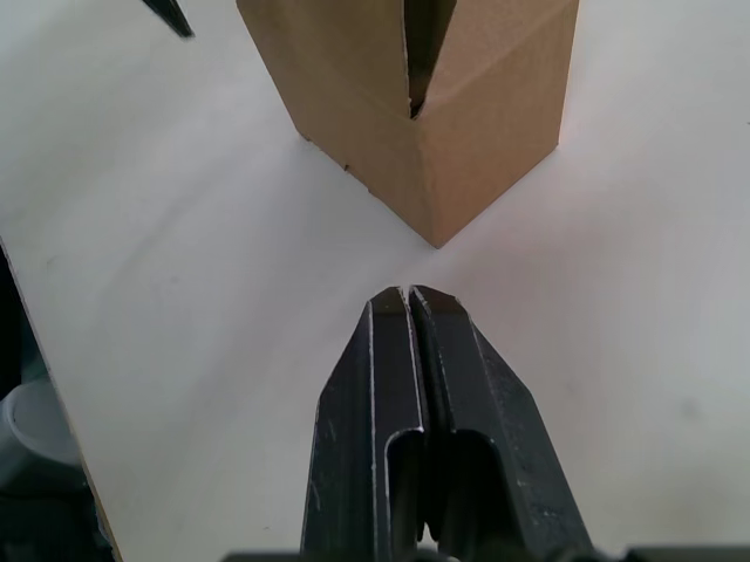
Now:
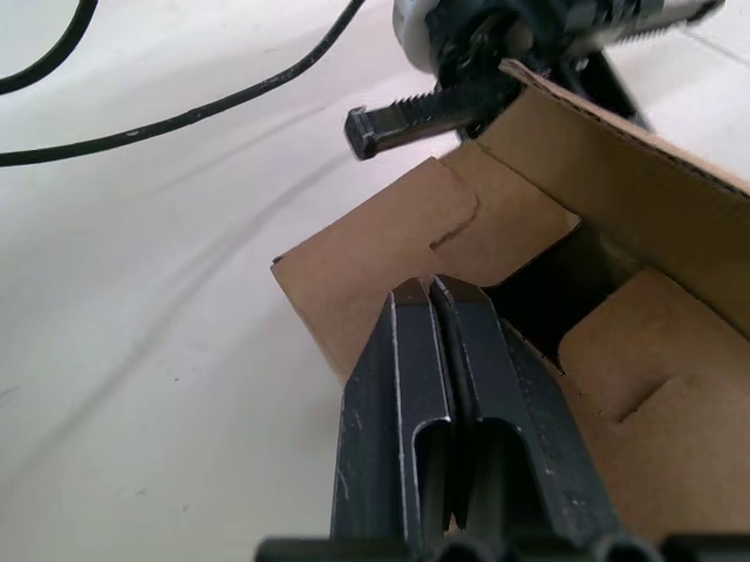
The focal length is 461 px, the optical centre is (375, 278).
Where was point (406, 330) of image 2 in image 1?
on the gripper
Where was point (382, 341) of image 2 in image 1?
on the gripper
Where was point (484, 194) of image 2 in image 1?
out of view
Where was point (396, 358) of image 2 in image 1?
on the gripper
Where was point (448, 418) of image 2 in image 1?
on the gripper
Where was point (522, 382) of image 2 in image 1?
on the gripper
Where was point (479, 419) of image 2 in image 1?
on the gripper
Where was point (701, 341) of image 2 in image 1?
out of view
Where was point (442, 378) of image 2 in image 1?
on the gripper
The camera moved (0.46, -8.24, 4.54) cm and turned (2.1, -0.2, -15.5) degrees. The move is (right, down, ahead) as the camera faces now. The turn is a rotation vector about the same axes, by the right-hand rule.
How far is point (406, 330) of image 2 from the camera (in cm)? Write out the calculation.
In image 1: it moves with the camera, so can't triangulate
Estimated depth ≈ 7.2 cm
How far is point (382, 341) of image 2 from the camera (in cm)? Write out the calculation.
In image 1: it moves with the camera, so can't triangulate
Estimated depth ≈ 7.2 cm
